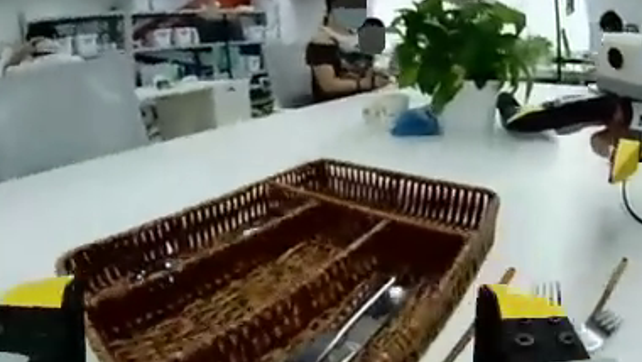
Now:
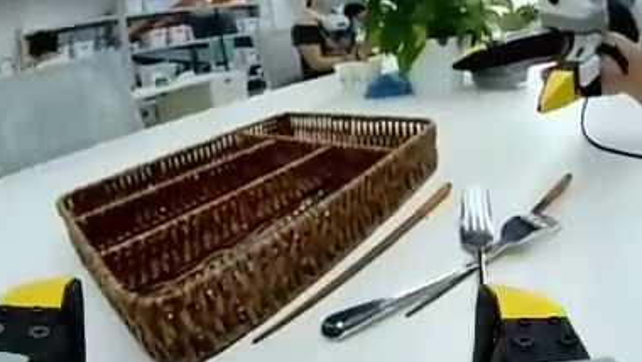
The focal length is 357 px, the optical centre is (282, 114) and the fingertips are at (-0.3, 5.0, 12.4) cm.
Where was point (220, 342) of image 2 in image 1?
out of view
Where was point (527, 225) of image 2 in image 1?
[600, 329]
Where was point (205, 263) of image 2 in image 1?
out of view
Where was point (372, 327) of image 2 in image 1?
out of view
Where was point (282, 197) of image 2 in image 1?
[339, 284]
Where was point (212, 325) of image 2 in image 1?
out of view
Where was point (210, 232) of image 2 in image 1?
[262, 339]
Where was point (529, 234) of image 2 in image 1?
[601, 338]
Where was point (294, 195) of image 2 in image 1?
[350, 279]
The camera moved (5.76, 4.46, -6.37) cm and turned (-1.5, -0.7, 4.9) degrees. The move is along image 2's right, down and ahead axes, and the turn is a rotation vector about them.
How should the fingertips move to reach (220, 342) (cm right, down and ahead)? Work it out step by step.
In image 1: out of view, so can't triangulate
Depth ≈ 16.9 cm
Right of the camera ≈ -3.5 cm
Down from the camera ≈ 12.8 cm
Offset = (right, down, depth) − fingertips = (-3.5, 12.8, 16.9) − (-0.3, 5.0, 12.4) = (-3.2, 7.8, 4.5) cm
If I closed now, would that point be between the fingertips? no
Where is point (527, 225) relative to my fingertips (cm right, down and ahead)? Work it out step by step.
In image 1: (600, 329)
Lens distortion: too large to triangulate
Depth ≈ 19.9 cm
Right of the camera ≈ 17.2 cm
Down from the camera ≈ 7.8 cm
Offset = (right, down, depth) − fingertips = (17.2, 7.8, 19.9) − (-0.3, 5.0, 12.4) = (17.5, 2.8, 7.5) cm
If I closed now, would that point be between the fingertips? no
